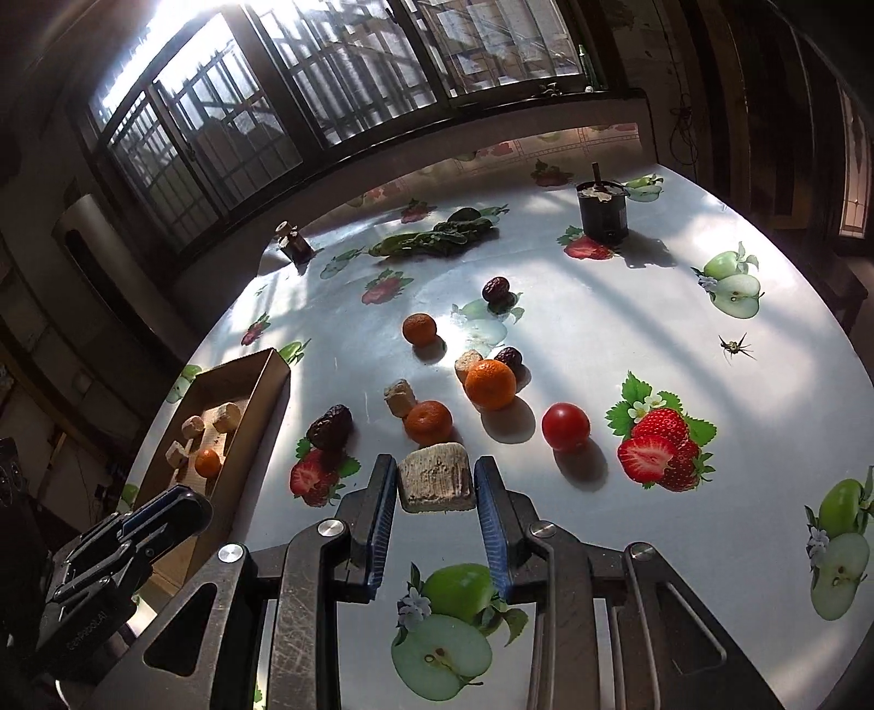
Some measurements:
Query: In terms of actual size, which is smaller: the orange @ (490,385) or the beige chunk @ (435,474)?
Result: beige chunk
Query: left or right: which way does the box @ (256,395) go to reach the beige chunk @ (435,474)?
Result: right
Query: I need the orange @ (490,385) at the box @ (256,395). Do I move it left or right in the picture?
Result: left
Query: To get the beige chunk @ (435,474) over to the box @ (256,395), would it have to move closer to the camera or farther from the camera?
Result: farther
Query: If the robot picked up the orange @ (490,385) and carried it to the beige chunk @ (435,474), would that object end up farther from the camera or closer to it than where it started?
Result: closer
